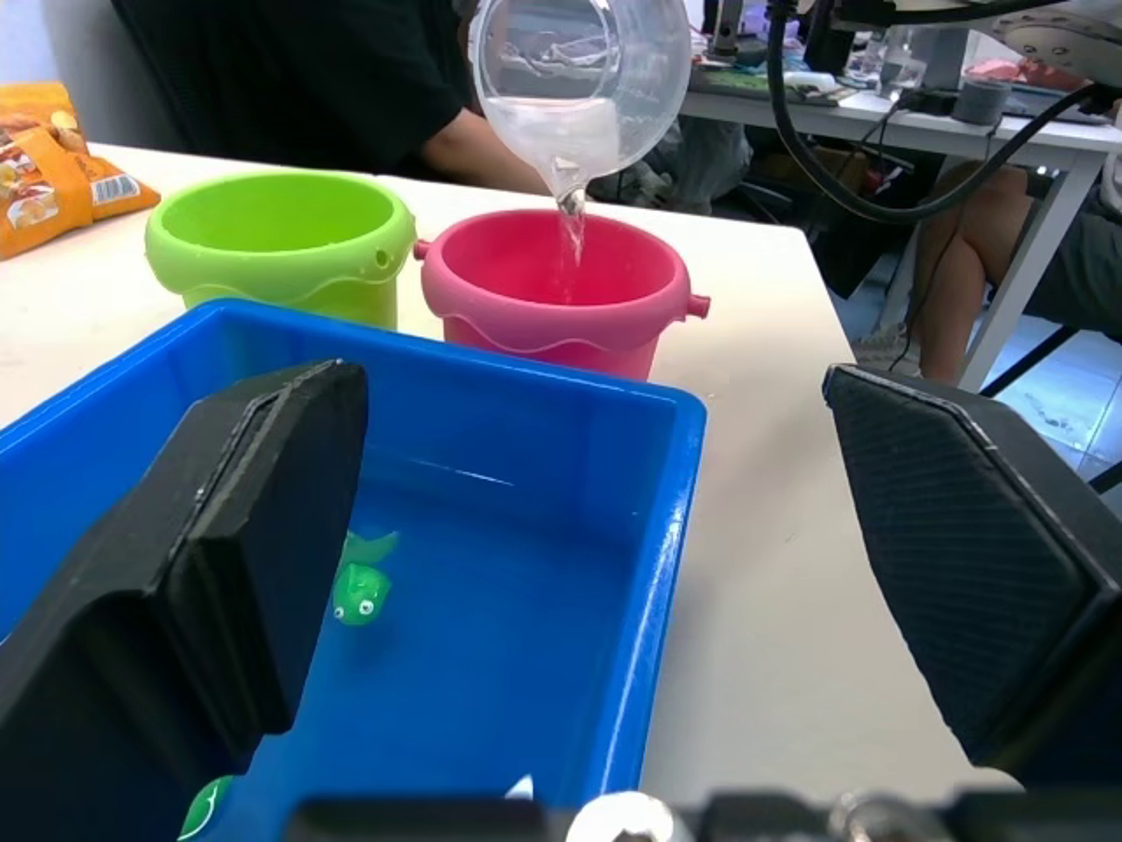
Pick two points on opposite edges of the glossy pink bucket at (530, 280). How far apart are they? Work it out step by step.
Physical span: about 12.8 cm
Edge pixels: (417, 259), (705, 314)
Span in the image = sqrt((705 - 417)^2 + (314 - 259)^2) = 293 px
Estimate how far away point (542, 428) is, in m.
0.252
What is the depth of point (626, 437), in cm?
24.5
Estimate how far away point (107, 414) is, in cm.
22.2
